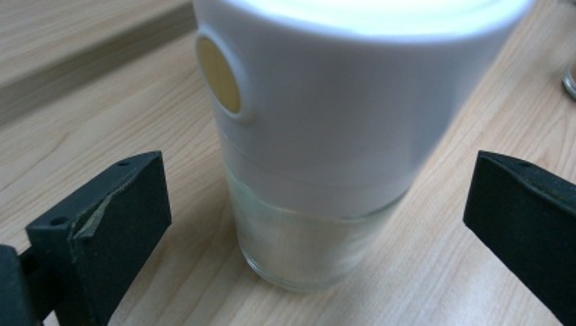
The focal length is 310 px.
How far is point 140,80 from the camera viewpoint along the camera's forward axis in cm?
22.1

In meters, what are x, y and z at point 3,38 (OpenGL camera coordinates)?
(-0.213, 0.093, -0.235)

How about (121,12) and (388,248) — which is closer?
(388,248)

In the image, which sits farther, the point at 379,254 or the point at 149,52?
the point at 149,52

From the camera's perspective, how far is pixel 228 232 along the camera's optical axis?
0.511 ft

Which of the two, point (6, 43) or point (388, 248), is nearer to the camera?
point (388, 248)

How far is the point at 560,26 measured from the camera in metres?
0.293

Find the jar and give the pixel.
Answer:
[331,133]

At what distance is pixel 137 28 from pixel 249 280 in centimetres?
22.7

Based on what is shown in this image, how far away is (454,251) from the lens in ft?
0.503

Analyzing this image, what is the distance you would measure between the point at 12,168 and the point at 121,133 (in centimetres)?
5.7

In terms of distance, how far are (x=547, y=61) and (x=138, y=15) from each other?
1.146 ft

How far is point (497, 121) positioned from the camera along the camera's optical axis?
21.0cm

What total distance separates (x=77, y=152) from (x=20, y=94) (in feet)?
0.227

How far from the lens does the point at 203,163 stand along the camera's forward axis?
7.11 inches

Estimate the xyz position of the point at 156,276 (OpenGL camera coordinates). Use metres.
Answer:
(-0.059, -0.051, -0.140)

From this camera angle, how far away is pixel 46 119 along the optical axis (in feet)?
0.634

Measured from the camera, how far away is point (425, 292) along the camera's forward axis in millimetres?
142
